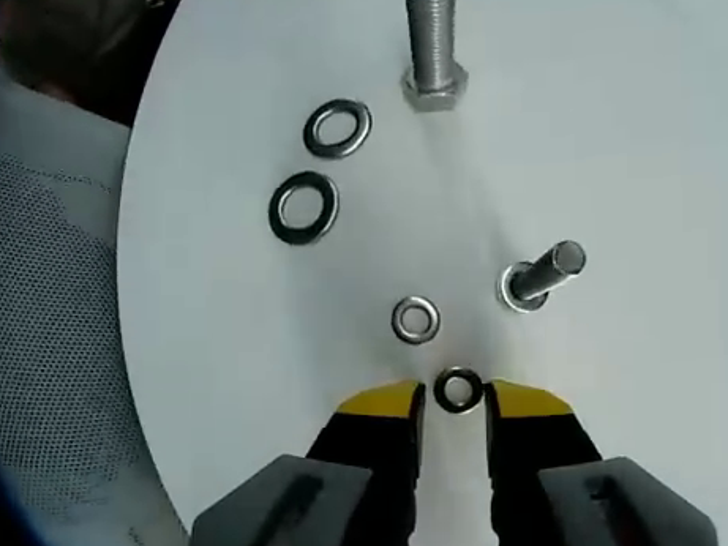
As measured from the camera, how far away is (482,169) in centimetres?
13.6

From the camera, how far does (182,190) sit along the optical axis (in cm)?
17.8

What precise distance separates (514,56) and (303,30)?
14.2cm

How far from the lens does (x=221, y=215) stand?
0.166m

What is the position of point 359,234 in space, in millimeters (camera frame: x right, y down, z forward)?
(-2, -17, 144)

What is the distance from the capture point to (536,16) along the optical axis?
0.473 feet

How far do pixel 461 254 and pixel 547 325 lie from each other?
0.152 feet

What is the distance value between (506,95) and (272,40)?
16.7cm

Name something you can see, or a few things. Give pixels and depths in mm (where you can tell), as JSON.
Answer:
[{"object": "white table", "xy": [671, 97], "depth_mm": 113}, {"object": "large threaded stud", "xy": [431, 41], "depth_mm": 109}, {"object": "mesh chair", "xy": [24, 333]}, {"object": "small threaded stud", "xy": [540, 275], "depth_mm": 81}]

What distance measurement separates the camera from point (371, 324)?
137 mm

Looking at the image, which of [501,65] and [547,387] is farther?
[501,65]

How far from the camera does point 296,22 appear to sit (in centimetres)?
18.7

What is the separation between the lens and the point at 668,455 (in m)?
0.090

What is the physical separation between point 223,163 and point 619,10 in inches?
11.70

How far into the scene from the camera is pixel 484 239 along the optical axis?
131 mm

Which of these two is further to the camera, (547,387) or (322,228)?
(322,228)

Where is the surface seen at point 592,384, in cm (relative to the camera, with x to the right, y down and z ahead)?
(9.1, 5.0, 10.9)
